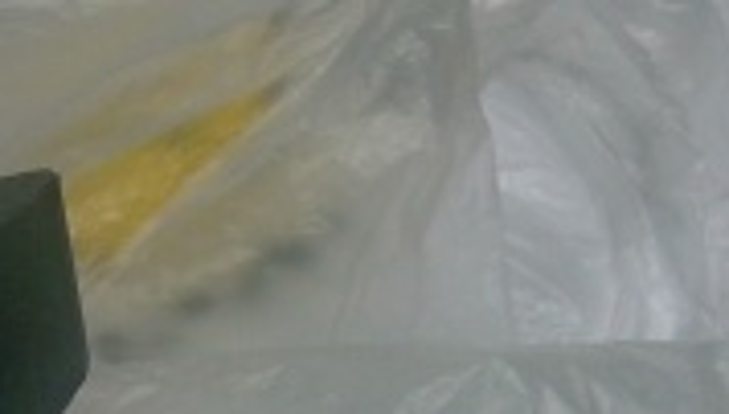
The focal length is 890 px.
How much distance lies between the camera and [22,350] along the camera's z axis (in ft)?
0.261

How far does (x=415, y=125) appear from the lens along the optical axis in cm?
15.8

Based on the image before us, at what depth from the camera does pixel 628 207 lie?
29.3cm

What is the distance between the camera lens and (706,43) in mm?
281

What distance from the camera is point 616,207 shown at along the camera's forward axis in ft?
0.960

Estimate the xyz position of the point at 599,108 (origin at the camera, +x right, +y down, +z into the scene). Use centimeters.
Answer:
(8.8, -3.7, 32.6)

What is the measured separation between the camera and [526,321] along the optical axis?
0.254m

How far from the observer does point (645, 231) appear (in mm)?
286

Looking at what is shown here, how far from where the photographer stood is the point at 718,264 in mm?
280

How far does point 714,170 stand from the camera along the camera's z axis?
287 millimetres

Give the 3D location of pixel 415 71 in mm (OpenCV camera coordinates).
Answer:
(9, -23, 156)
